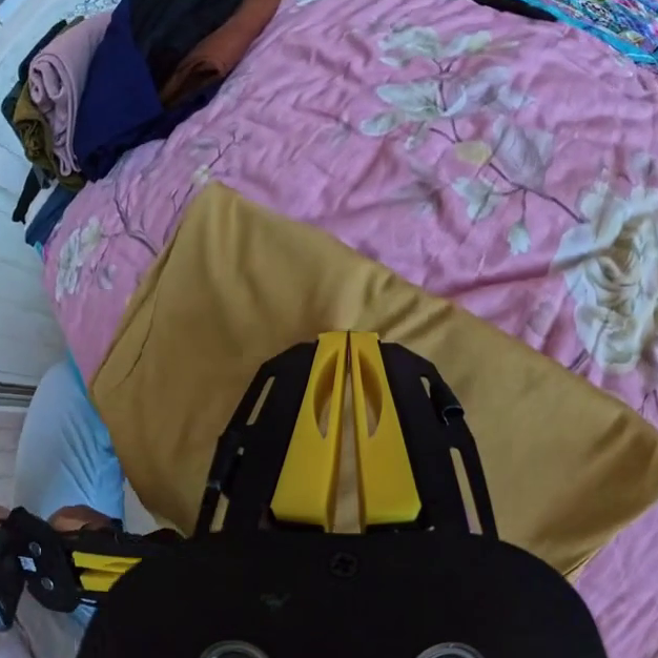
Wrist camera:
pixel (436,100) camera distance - 22.8 cm
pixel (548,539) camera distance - 13.5 cm
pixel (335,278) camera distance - 21.7 cm
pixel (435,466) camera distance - 6.5 cm
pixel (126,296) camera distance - 29.7 cm
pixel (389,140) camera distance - 23.6 cm
